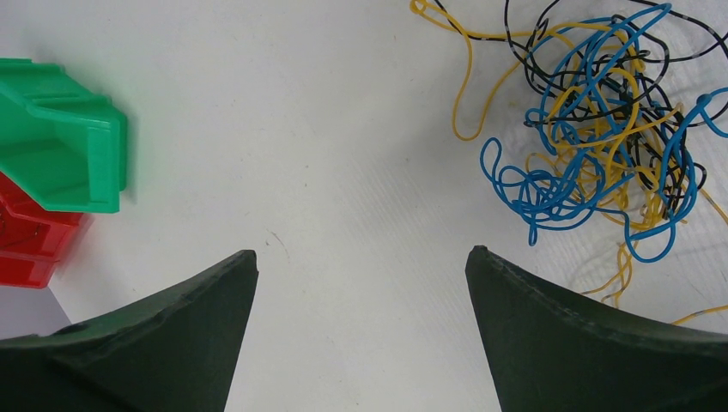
Check whether the distance from the camera to the spot at column 438, row 184 exceeds 410 mm. Yes or no?
=> No.
From where the camera sits, does the spot at column 22, row 184 lie nearer than the spot at column 521, row 75? Yes or no?
=> No.
Report the depth value at the spot at column 205, row 27.
=> 324 mm.
How far does the camera sit from the spot at column 366, row 287?
=> 331 mm.
In this picture, how far from the camera is the spot at column 233, row 15?
=> 306 mm.
